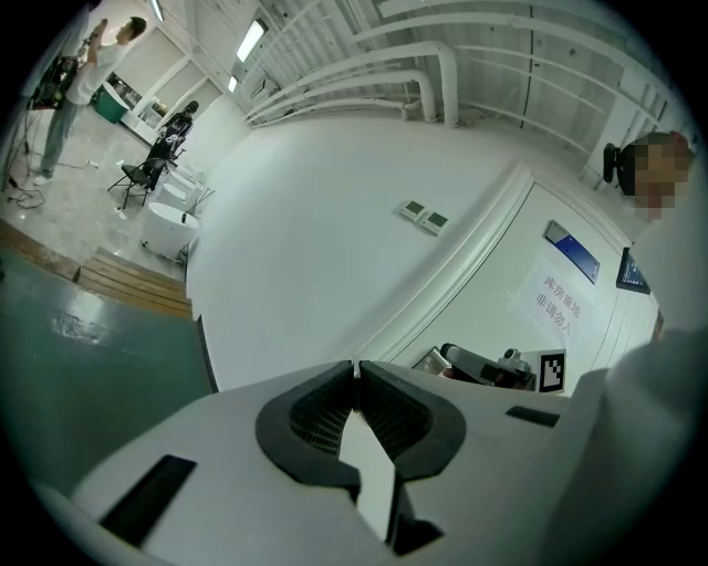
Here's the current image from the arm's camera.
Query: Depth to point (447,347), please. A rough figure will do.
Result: The distance between the lens and point (447,347) is 0.21 metres.
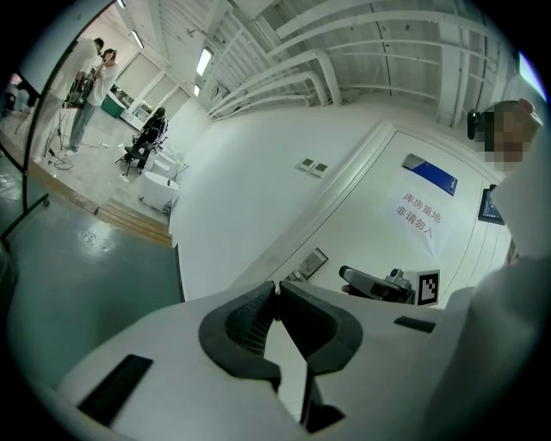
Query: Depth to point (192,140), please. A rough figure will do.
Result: The distance between the lens and point (192,140) is 4.33 metres.
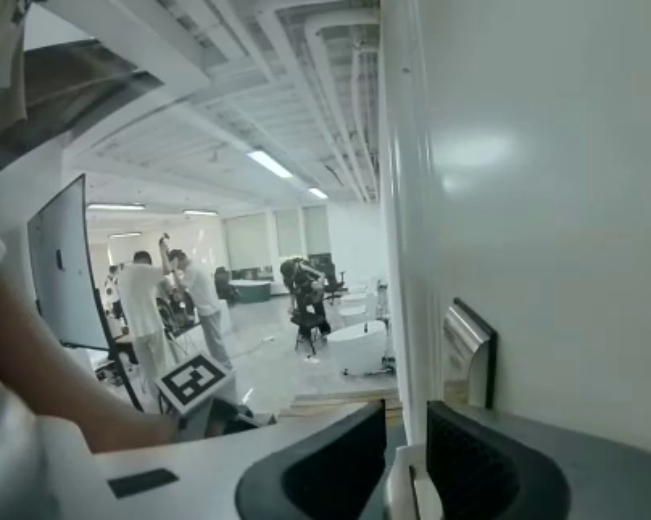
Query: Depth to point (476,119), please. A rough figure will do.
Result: The distance between the lens and point (476,119) is 0.10 metres.
